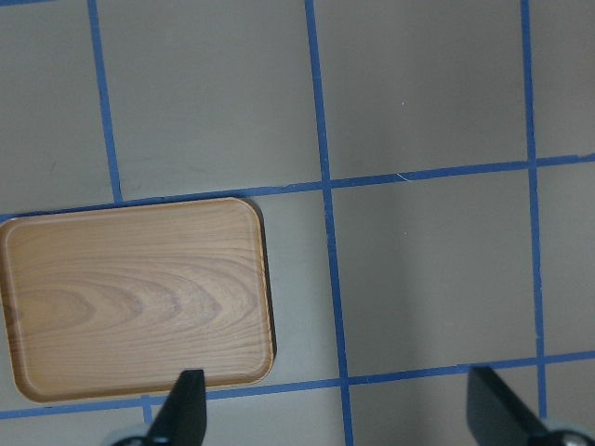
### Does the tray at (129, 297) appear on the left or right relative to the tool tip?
Left

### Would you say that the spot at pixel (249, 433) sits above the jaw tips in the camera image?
No

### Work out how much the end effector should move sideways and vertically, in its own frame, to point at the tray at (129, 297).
Left: 21.8 cm; down: 6.9 cm

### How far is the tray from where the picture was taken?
Roughly 51.4 cm

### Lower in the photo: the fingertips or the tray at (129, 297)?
The fingertips

